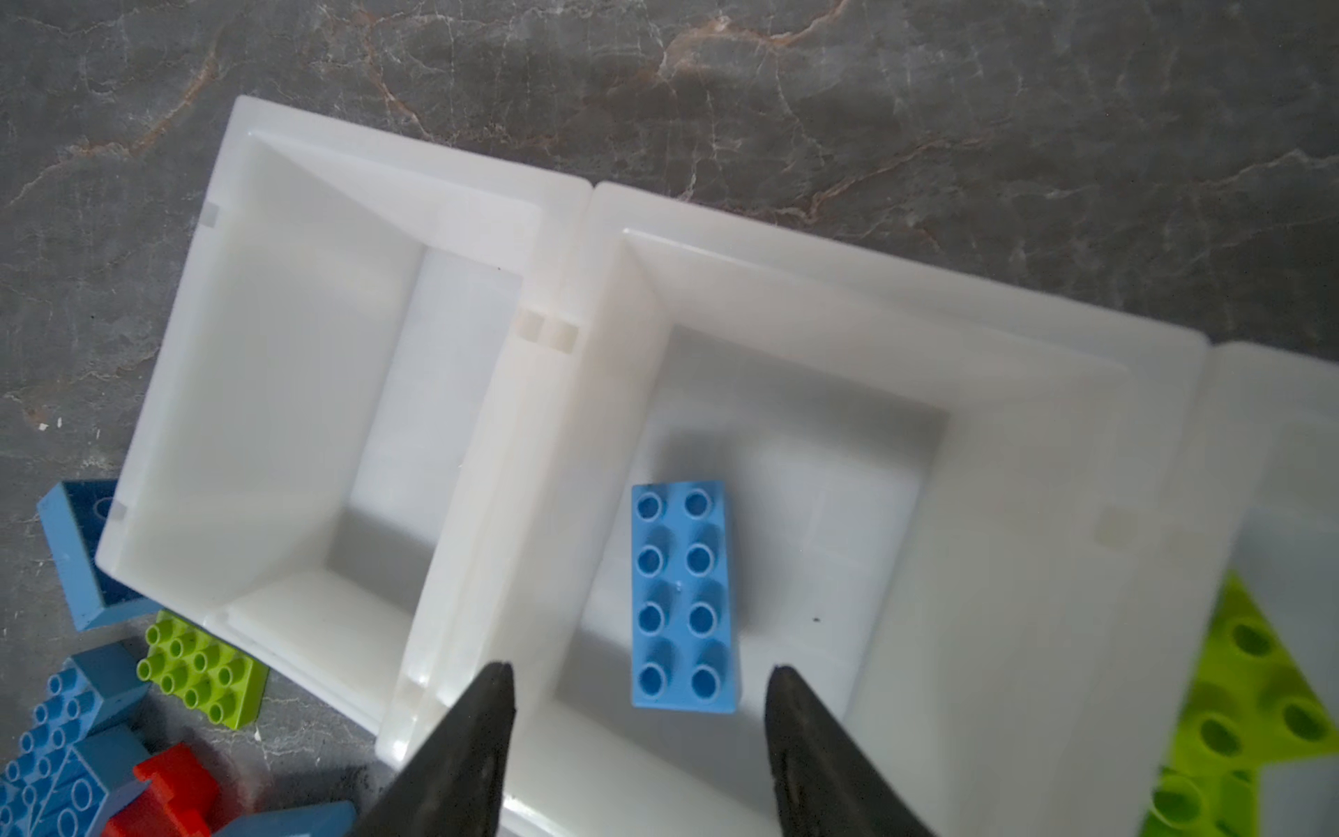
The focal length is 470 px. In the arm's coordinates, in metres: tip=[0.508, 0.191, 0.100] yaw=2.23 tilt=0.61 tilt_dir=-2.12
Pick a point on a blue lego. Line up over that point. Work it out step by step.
Blue lego: at (684, 598)
Going straight down, the gripper lands at: (680, 605)
Gap right in the picture ≈ 0.001 m
Gap up in the picture ≈ 0.002 m
Picture right, in the arm's axes = (cos(yaw), sin(yaw)) = (cos(2.23), sin(2.23)) = (-0.612, 0.790)
Picture up, in the arm's axes = (-sin(yaw), cos(yaw)) = (-0.790, -0.612)
Move = gap right × picture right + gap up × picture up = 0.001 × (-0.612, 0.790) + 0.002 × (-0.790, -0.612) = (-0.002, 0.000) m
Target = tip + move = (0.508, 0.191) + (-0.002, 0.000) = (0.506, 0.191) m
Length of the move = √((-0.002)² + 0.000²) = 0.002 m
Lined up to begin with (within 0.02 m)? 0.002 < 0.02, so yes
